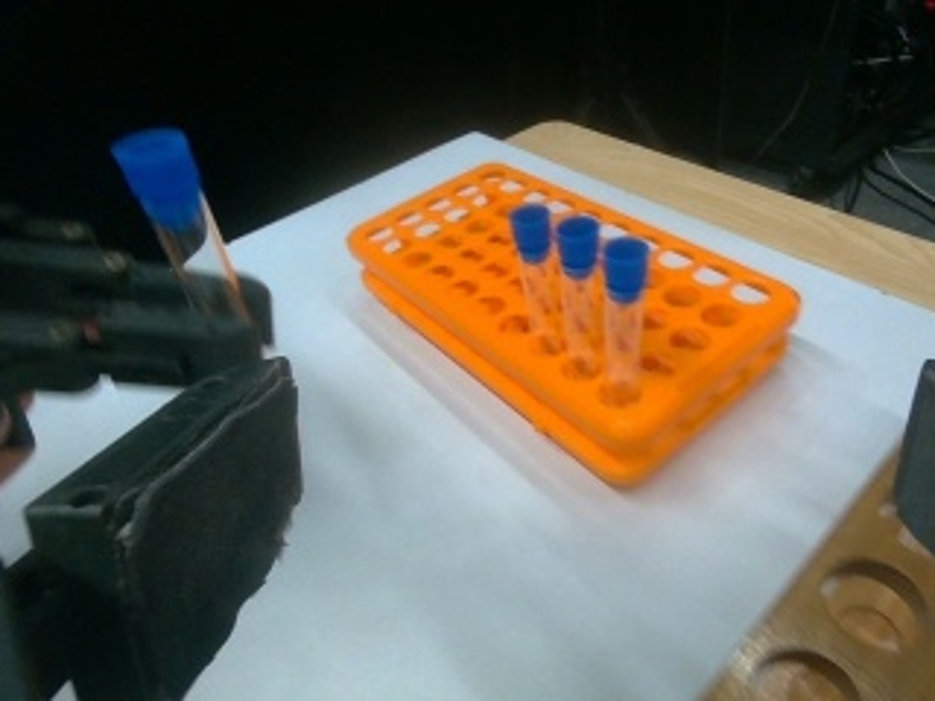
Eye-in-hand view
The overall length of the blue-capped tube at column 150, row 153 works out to 47 mm.
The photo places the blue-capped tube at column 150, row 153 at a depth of 148 mm.
